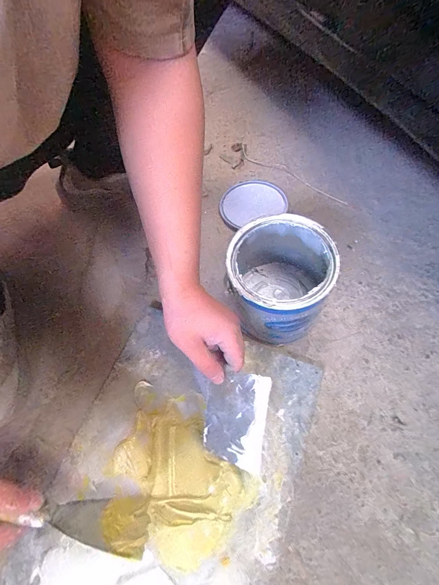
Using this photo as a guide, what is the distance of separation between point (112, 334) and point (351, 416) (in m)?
0.421

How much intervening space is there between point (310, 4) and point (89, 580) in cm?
97.3

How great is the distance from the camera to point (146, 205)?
1.076ft

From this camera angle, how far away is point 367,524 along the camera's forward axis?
1.292 feet

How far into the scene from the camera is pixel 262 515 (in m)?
0.391

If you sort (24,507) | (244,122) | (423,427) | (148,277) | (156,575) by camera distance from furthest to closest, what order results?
(244,122) > (148,277) > (423,427) > (156,575) > (24,507)

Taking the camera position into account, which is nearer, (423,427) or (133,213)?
(423,427)

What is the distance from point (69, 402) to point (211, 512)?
0.271 metres

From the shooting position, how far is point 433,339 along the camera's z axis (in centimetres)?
50.7

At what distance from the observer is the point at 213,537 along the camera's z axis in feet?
1.245

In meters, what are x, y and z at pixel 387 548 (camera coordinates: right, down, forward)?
(0.219, 0.333, 0.381)

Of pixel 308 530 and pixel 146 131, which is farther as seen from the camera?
pixel 308 530

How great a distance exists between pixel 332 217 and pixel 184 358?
42.9cm

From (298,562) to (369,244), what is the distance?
54.7 cm

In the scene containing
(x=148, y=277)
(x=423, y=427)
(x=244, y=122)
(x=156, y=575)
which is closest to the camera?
(x=156, y=575)

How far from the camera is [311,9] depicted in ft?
1.790

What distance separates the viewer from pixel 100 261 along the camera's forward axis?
0.575 metres

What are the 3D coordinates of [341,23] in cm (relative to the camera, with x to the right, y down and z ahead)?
(20.6, -45.6, 49.7)

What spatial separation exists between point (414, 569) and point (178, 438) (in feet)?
1.120

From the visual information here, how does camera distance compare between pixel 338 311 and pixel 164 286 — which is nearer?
pixel 164 286

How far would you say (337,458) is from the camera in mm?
431

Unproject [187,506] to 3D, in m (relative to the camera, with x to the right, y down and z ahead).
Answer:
(-0.043, 0.286, 0.393)

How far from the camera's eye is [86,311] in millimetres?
537
